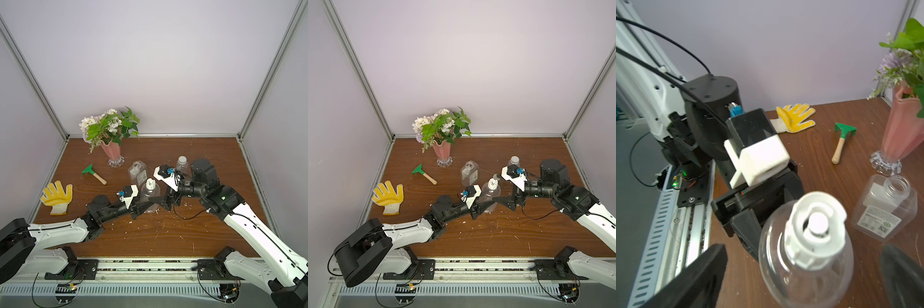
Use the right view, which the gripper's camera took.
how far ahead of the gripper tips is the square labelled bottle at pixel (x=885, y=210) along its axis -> 17.9 centimeters
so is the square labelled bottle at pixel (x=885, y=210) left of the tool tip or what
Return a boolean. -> false
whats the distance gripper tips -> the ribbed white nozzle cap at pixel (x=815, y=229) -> 2.6 centimeters
